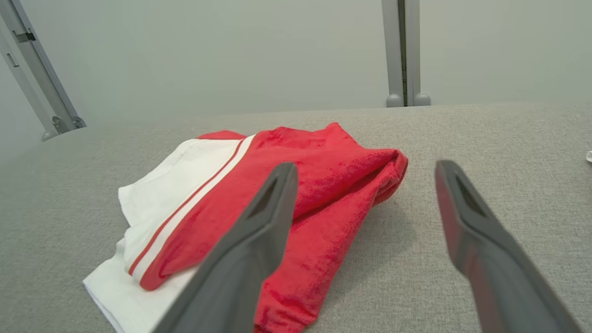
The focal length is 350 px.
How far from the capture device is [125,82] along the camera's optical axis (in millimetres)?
1048

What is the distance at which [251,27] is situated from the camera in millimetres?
853

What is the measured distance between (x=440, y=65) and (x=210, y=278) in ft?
2.67

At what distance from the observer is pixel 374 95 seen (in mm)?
856

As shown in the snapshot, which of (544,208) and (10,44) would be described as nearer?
(544,208)

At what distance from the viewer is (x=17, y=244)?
37.8 centimetres

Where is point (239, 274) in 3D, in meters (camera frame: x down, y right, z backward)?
(0.023, -0.011, -0.078)

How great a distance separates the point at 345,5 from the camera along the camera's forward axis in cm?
76.0

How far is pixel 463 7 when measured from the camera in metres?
0.68

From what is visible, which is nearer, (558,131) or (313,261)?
(313,261)

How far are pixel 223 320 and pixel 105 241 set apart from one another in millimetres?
323

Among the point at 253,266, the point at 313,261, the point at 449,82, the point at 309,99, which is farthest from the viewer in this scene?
the point at 309,99

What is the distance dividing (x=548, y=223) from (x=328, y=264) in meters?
0.17

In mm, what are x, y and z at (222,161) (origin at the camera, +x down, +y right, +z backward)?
(-5, -66, -332)

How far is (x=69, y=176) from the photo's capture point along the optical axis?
0.48 metres

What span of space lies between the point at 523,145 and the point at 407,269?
204 mm

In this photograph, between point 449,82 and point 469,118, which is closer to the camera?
point 469,118

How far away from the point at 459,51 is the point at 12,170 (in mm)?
834

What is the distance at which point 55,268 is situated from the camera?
0.34 m

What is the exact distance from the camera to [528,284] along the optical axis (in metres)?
0.06

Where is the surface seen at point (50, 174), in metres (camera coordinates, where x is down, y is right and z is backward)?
(0.010, -0.318, -0.503)

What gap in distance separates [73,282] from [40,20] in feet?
3.27

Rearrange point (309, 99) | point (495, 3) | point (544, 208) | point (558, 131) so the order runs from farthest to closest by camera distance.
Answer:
point (309, 99) → point (495, 3) → point (558, 131) → point (544, 208)
